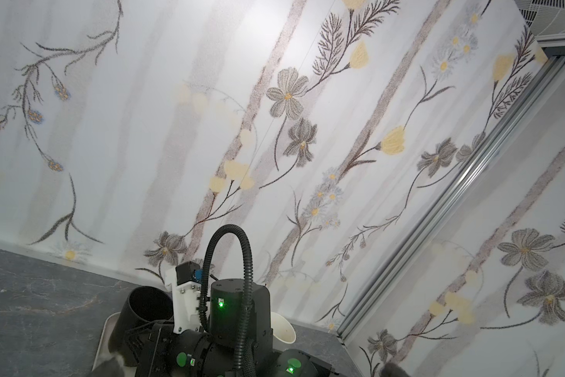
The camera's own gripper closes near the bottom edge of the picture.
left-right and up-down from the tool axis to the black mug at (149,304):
17.7 centimetres left, 24.2 centimetres down
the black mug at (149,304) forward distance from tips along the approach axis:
29.9 centimetres
